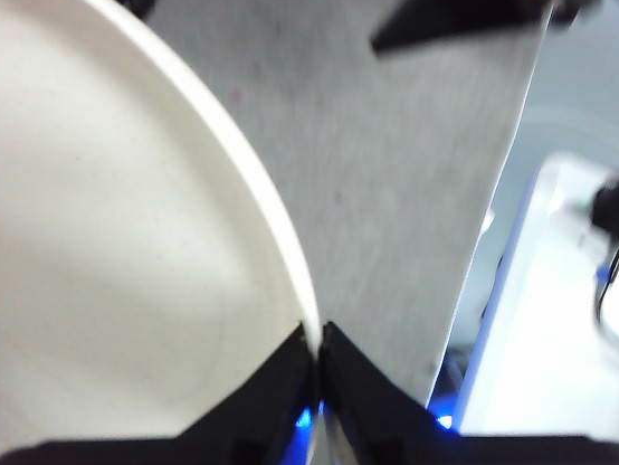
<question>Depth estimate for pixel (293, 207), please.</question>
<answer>43 centimeters.</answer>
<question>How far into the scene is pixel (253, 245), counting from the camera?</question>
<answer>14 centimeters.</answer>
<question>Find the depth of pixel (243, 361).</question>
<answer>15 centimeters.</answer>
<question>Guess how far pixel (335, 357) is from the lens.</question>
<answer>11 centimeters.</answer>
